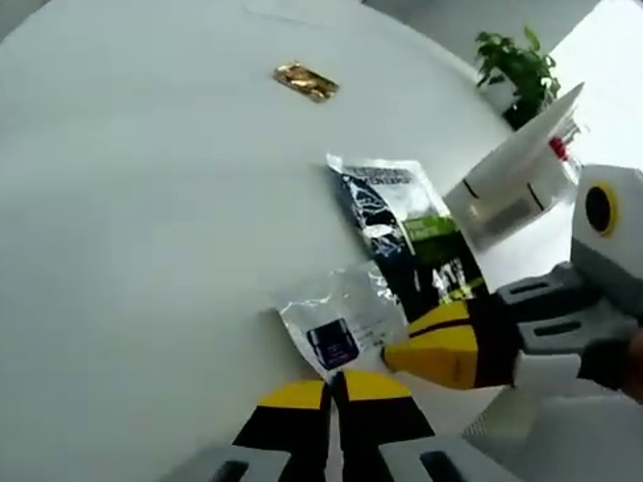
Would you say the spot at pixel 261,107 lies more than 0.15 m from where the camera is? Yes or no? Yes.
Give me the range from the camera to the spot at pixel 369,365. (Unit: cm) 13.3
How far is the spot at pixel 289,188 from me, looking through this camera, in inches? 7.1
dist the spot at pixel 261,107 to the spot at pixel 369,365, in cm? 20.8
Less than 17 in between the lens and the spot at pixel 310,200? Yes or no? Yes.
